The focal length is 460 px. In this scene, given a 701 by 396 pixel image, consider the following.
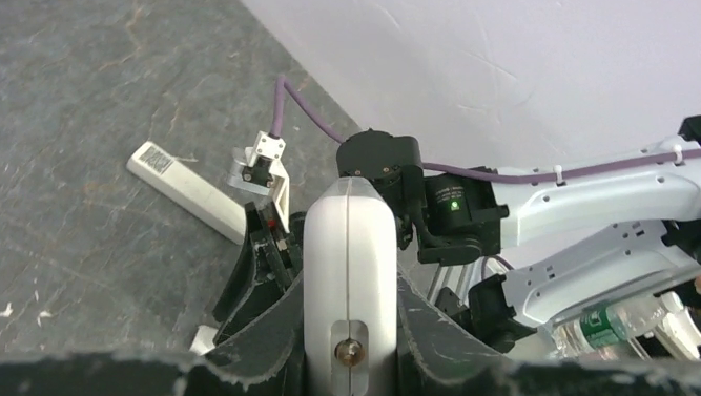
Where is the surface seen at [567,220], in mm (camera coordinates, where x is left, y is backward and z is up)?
(-192, -398, -20)

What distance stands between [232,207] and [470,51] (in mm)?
472

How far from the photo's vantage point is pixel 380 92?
834 mm

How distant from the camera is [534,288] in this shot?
53.2 centimetres

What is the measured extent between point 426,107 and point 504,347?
30.34 inches

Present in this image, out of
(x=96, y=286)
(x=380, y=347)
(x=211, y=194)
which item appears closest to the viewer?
(x=380, y=347)

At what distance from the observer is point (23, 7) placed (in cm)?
51.1

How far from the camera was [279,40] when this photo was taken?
0.82 m

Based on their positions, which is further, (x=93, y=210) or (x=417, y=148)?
(x=93, y=210)

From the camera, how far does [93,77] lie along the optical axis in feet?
1.71

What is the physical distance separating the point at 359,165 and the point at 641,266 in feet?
1.07

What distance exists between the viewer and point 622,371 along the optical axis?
3.3cm

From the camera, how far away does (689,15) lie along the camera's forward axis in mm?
619

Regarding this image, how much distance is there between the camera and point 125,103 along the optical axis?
53.1 centimetres

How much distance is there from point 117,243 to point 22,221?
77 millimetres

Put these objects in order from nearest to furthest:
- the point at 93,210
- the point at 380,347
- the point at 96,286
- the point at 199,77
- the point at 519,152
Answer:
the point at 380,347 → the point at 96,286 → the point at 93,210 → the point at 199,77 → the point at 519,152

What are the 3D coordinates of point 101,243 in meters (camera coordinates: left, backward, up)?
(0.233, -0.426, -0.042)

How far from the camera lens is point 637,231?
1.513 ft

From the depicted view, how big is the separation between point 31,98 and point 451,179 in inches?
16.66

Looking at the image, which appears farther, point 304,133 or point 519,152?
point 519,152

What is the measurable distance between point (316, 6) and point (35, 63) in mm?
464

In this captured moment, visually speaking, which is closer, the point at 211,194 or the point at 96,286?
the point at 96,286

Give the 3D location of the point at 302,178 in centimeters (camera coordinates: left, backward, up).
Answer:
(7.0, -66.0, 2.9)
